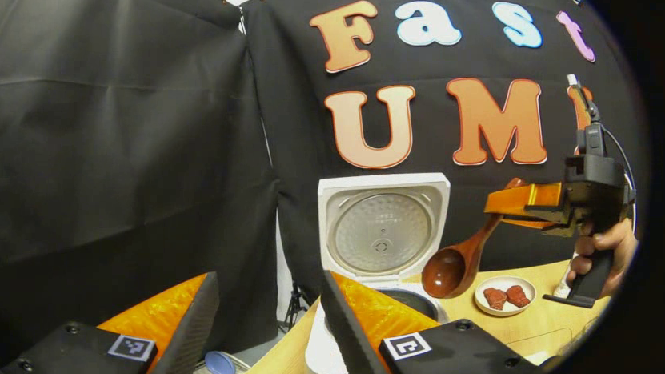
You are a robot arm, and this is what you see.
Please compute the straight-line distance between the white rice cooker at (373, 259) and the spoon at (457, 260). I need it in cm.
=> Approximately 21.2 centimetres.
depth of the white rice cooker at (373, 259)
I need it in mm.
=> It's roughly 501 millimetres from the lens.
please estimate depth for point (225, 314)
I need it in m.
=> About 0.821 metres from the camera.
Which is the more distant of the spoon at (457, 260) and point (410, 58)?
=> That's point (410, 58).
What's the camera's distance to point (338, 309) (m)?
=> Depth: 0.114 metres.
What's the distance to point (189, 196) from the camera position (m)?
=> It's 0.642 metres away.
